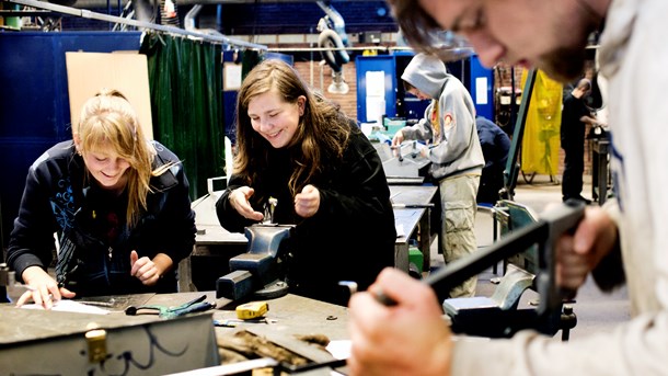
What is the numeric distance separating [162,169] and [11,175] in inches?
131

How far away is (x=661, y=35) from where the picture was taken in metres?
0.59

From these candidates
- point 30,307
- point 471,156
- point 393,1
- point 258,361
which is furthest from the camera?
point 471,156

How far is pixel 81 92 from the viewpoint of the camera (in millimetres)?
4926

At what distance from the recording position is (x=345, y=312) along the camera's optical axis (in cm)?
198

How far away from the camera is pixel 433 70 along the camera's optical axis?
476 centimetres

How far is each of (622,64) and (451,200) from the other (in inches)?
168

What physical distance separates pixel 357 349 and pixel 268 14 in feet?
41.4

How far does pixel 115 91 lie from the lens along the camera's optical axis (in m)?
2.40

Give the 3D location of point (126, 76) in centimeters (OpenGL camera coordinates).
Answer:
(-141, 76, -510)

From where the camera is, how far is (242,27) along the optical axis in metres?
12.6

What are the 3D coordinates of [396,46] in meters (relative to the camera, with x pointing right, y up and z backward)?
(0.96, 2.15, -11.42)

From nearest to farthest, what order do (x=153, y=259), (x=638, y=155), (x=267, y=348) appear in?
(x=638, y=155)
(x=267, y=348)
(x=153, y=259)

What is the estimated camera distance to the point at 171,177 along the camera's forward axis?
244cm

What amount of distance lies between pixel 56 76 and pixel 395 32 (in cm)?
802

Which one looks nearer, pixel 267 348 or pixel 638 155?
pixel 638 155

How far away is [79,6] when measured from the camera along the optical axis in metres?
11.0

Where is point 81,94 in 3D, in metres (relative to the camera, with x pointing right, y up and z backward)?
(-1.66, 0.61, -4.93)

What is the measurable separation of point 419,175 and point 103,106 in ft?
12.0

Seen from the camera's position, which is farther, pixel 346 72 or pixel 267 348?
pixel 346 72

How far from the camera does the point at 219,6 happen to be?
38.6 feet

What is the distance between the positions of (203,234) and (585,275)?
9.10 feet

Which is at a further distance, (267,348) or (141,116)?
(141,116)
